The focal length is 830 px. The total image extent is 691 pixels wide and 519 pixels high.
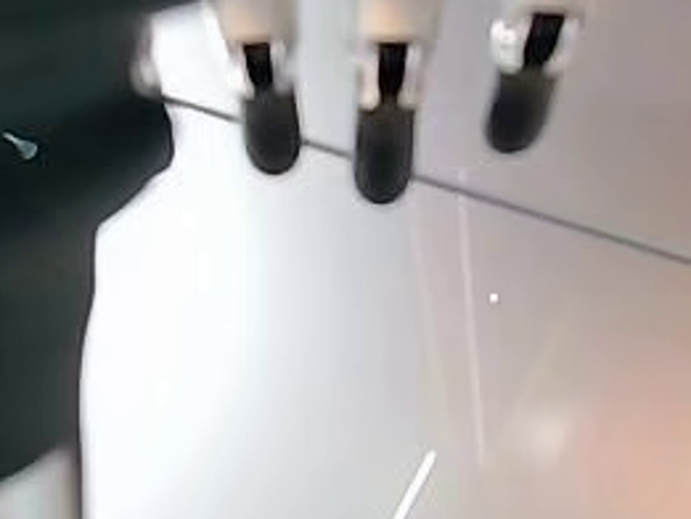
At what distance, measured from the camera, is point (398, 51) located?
0.503 feet

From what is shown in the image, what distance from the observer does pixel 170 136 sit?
69 mm

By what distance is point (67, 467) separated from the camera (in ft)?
0.236

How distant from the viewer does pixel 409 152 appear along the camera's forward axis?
0.572ft
